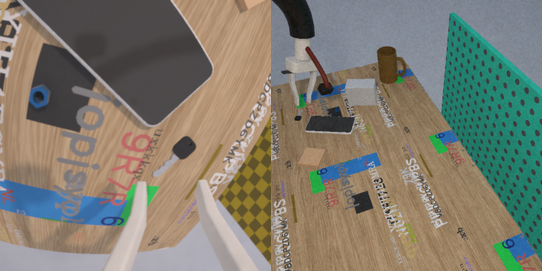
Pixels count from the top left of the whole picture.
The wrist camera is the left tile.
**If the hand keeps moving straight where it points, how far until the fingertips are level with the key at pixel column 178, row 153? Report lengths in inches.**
Approximately 1.8 inches.

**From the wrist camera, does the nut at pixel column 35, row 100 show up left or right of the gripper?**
Going by the photo, left.

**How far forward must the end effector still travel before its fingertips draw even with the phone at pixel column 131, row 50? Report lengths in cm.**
That'd be 3.3 centimetres.

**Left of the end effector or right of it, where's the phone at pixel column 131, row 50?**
From what I can see, left.

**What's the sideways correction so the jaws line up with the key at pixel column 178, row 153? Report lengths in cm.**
It comes to 1.0 centimetres to the right.

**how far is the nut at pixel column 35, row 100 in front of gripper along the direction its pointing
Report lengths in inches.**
Roughly 0.6 inches ahead of the tips.

